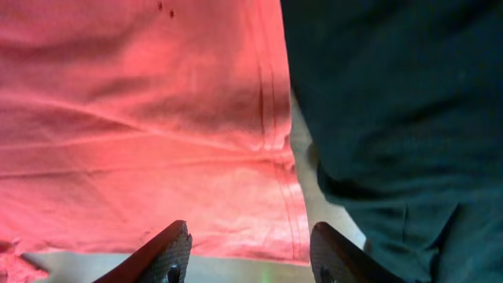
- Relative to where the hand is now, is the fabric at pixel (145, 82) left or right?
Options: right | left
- left
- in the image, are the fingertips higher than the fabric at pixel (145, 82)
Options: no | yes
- no
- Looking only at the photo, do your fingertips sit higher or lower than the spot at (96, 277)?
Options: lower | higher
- higher
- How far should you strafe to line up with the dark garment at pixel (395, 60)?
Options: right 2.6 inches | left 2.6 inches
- right 2.6 inches
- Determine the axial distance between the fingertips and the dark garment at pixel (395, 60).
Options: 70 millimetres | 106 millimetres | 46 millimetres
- 46 millimetres
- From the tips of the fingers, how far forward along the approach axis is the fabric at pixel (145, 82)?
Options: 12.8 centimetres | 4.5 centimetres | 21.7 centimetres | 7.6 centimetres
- 7.6 centimetres
